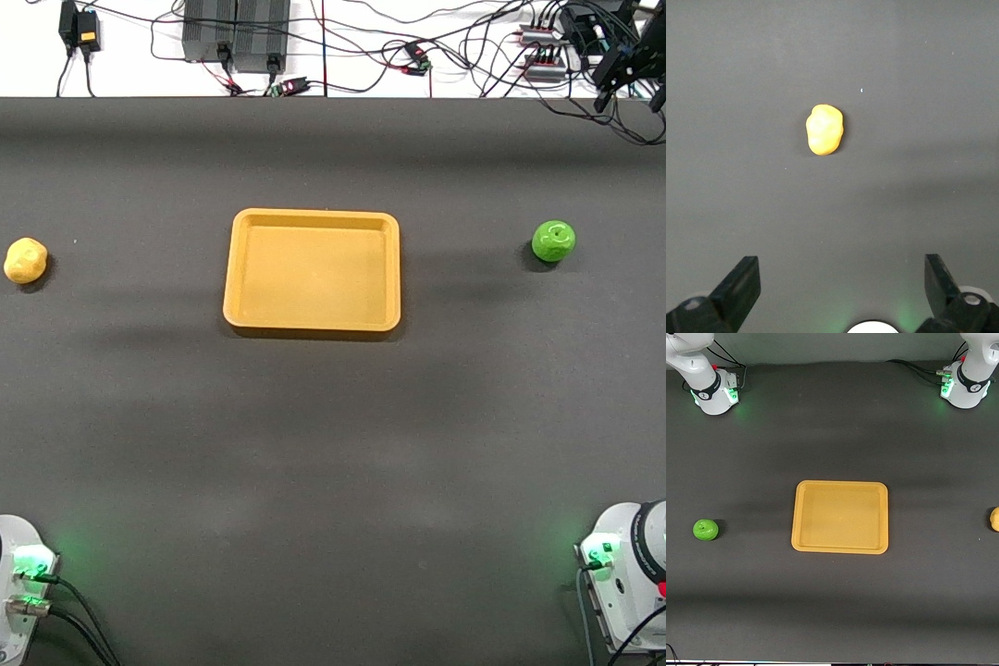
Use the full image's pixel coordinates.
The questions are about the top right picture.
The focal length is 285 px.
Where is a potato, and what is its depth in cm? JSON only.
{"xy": [823, 130], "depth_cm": 50.5}
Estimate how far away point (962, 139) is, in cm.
55.9
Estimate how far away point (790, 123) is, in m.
0.554
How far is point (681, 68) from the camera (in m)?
0.525
